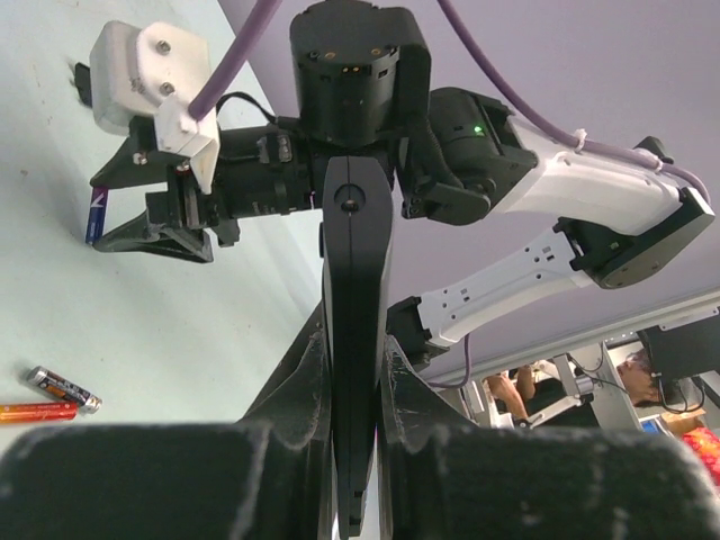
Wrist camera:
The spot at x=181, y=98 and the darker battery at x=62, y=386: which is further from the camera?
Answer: The darker battery at x=62, y=386.
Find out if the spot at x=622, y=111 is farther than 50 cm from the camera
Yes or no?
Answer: Yes.
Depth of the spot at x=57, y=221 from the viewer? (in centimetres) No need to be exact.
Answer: 30 cm.
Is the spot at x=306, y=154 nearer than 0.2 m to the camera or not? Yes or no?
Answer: No.
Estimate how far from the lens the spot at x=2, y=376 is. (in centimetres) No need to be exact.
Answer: 23 cm.
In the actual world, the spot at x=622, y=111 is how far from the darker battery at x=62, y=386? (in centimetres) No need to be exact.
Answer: 85 cm.
